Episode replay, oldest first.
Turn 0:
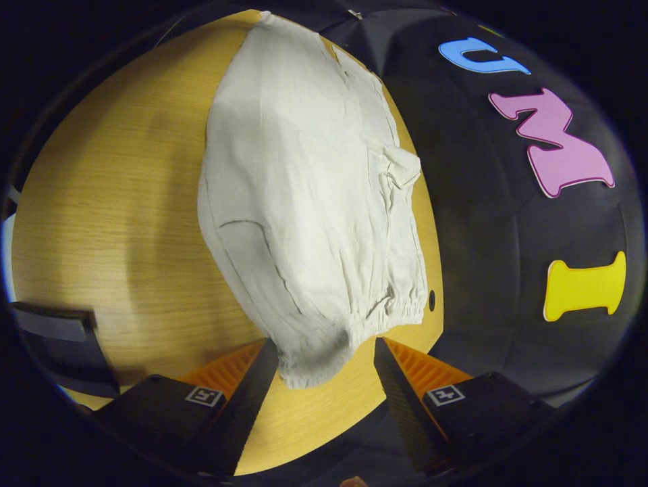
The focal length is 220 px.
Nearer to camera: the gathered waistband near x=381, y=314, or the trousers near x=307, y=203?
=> trousers
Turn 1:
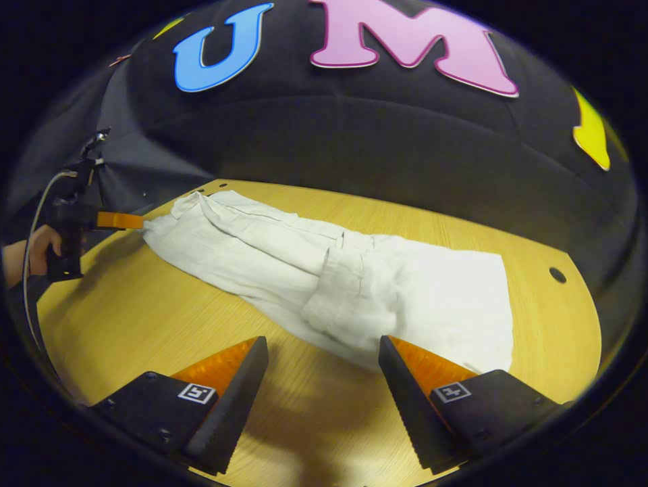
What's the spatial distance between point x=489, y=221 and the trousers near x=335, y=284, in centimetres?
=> 41.8
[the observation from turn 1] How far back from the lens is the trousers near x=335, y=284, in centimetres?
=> 20.7
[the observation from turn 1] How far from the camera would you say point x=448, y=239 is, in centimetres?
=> 35.7
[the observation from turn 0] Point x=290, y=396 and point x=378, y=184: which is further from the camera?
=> point x=378, y=184
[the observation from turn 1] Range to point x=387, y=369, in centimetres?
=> 11.3
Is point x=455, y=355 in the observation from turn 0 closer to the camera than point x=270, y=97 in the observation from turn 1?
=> no
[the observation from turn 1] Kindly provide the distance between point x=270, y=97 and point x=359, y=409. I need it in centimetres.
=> 58.8
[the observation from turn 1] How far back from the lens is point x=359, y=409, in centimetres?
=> 12.8
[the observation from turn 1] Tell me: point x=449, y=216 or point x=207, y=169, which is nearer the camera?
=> point x=449, y=216
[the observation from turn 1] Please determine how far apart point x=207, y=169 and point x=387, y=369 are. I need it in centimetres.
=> 70.0
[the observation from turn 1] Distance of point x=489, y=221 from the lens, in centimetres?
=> 38.3
